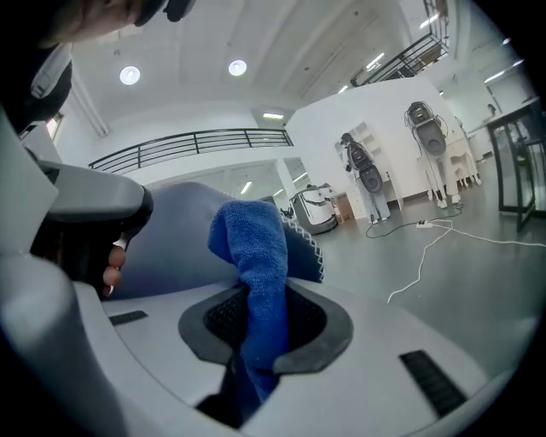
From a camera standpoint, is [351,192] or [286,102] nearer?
[351,192]

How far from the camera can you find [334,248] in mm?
1741

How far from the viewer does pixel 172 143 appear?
2.65 m

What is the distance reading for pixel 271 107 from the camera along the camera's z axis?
174.54 inches

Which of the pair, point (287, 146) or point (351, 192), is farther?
point (287, 146)

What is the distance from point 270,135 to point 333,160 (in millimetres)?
2378

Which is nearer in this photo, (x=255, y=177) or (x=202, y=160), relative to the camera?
(x=202, y=160)

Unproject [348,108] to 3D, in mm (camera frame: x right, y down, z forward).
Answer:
(1799, -2521, 2270)

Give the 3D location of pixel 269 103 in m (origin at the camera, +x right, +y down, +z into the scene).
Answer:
(-0.134, -4.598, 4.341)

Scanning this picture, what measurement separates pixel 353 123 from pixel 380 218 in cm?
224.0

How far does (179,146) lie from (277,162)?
2.81 meters

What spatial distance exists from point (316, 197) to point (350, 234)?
1116 millimetres

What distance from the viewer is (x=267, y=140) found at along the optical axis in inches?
159.42

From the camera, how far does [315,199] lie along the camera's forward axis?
2.77 meters

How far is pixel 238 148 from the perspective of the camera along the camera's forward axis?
327.7cm

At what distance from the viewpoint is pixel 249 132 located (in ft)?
12.34

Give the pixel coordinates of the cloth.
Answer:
(257, 248)

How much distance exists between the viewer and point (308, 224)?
9.589 ft
